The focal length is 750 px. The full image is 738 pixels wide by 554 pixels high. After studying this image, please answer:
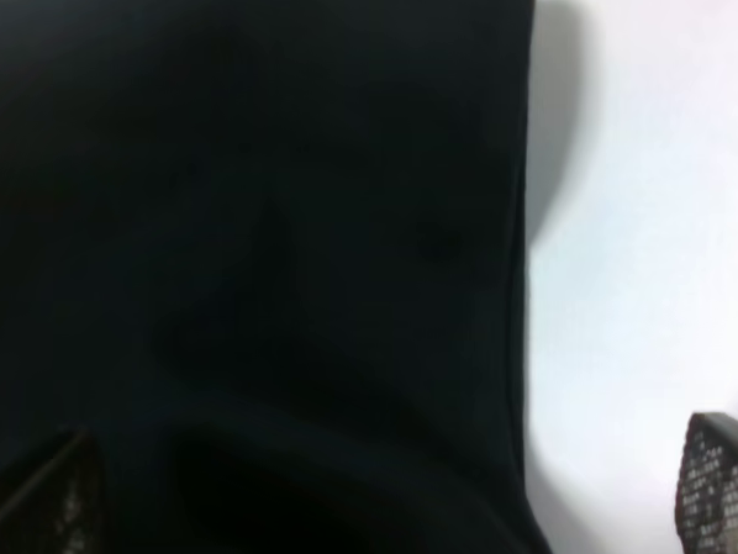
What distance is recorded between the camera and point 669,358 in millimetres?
172

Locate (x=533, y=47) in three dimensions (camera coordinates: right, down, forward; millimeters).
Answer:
(36, -50, 164)

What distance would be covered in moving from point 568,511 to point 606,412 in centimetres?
2.4

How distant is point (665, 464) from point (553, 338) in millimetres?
38

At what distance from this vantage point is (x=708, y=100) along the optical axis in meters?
0.166

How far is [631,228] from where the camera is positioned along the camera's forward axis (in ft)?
0.557

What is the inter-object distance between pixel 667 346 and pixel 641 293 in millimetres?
13

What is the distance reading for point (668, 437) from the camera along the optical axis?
0.172 m

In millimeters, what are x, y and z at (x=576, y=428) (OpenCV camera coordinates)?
(48, 35, 174)

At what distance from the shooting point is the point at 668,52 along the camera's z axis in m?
0.164

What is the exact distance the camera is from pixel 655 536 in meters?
0.172

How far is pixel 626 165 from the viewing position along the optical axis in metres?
0.168

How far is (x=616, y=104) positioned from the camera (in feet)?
0.545

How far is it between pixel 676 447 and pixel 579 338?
33 mm

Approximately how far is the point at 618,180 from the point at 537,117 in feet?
0.076

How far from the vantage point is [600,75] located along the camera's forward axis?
6.49 inches

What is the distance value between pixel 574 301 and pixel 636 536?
0.181ft

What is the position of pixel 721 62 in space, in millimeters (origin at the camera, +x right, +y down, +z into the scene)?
(76, -46, 164)
